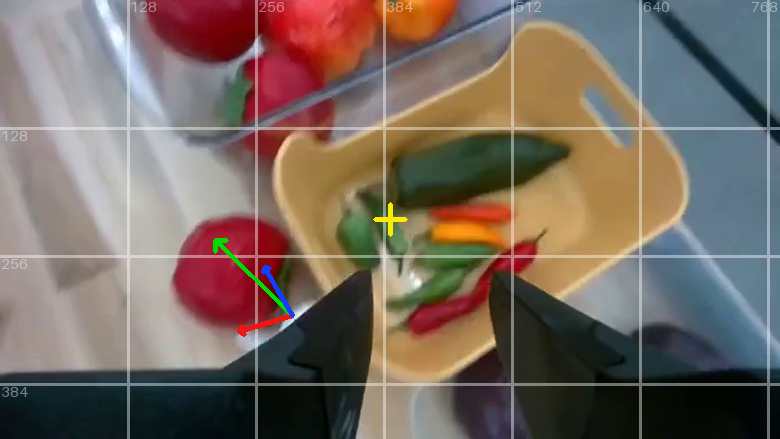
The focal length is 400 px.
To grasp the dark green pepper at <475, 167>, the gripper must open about 4.1 centimetres.
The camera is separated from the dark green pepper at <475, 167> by 26.3 centimetres.
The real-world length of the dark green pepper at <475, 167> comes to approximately 12.9 centimetres.
